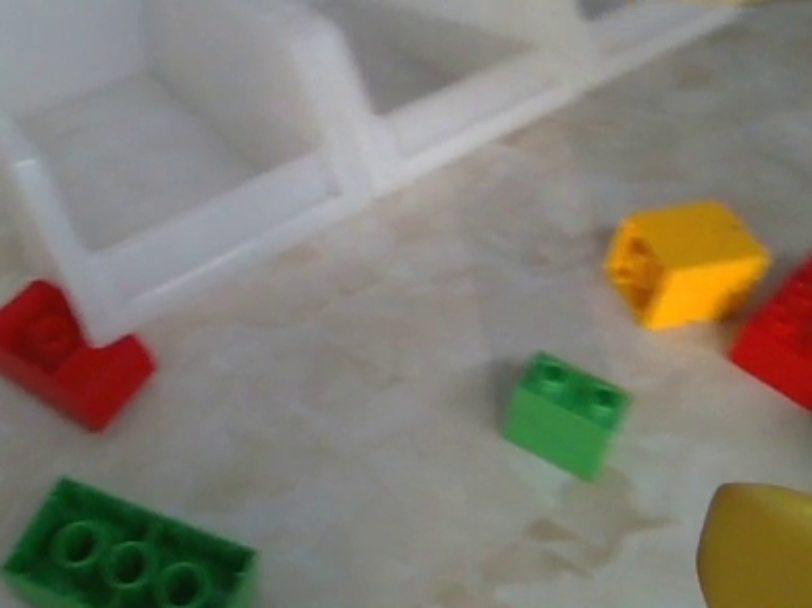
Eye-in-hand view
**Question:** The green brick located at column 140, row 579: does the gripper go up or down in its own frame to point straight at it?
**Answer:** down

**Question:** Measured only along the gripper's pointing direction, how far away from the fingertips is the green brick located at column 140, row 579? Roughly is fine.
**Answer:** 9 cm

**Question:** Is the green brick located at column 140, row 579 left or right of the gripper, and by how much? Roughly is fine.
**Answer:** left: 4 cm

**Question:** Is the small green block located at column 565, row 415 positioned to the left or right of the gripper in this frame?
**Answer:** right

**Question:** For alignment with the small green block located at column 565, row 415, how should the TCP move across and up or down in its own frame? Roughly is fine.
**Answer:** right: 8 cm and down: 9 cm

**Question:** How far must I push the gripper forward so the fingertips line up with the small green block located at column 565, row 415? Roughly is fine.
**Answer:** 13 cm

